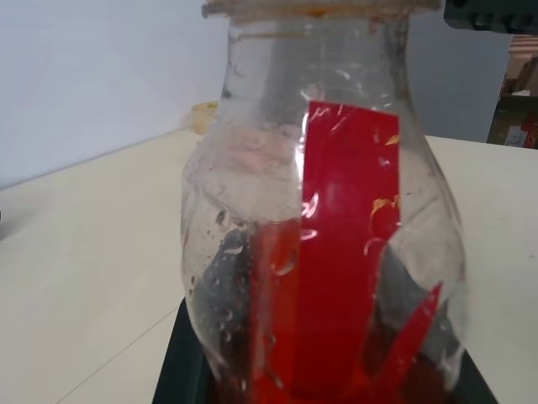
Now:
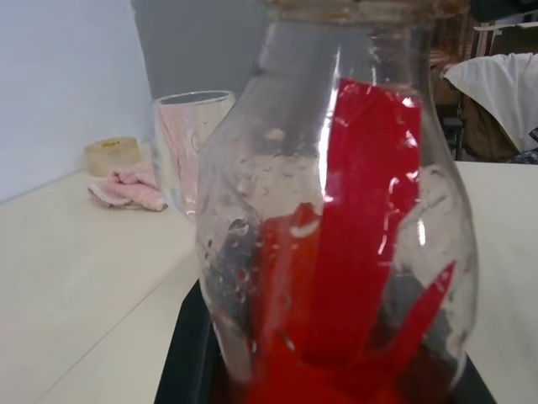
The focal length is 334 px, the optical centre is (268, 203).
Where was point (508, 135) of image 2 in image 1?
out of view
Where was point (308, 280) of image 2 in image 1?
on the gripper
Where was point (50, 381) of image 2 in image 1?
[178, 295]
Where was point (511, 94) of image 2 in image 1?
out of view
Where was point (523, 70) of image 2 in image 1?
out of view
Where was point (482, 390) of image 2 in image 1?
on the gripper
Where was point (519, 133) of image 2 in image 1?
out of view
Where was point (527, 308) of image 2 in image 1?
out of view
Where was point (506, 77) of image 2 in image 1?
out of view
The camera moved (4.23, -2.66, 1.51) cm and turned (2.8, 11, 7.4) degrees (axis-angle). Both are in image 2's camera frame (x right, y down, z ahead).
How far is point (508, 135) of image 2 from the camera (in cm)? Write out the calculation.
Same point in image 1: out of view, so can't triangulate
Estimated depth ≈ 115.5 cm
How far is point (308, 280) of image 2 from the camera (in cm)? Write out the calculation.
Same point in image 1: it moves with the camera, so can't triangulate
Estimated depth ≈ 6.2 cm
